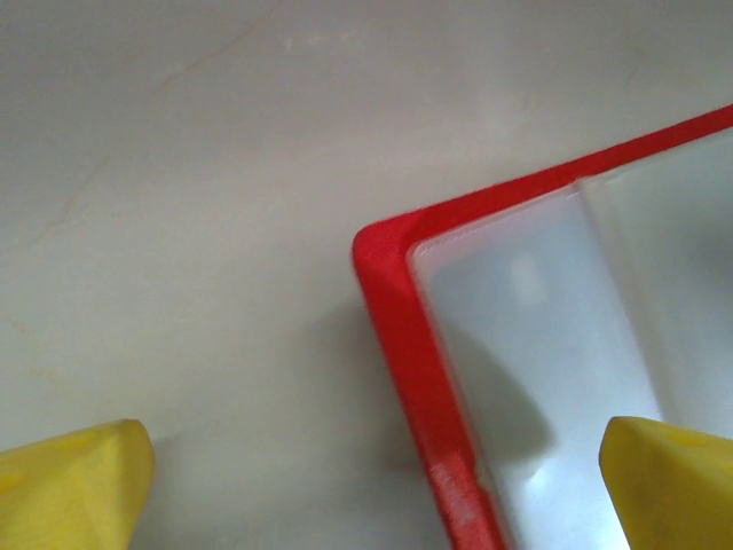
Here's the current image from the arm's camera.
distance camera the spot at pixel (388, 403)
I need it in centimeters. Looks like 11.6 centimeters.
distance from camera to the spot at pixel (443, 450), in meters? The spot at pixel (443, 450) sits about 0.116 meters away.
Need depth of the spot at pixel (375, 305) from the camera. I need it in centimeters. Maybe 11.5 centimeters.
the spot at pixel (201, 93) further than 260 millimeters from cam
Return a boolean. False
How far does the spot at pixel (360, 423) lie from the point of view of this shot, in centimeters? Approximately 11.4 centimeters.
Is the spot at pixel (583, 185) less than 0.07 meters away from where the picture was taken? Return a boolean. False
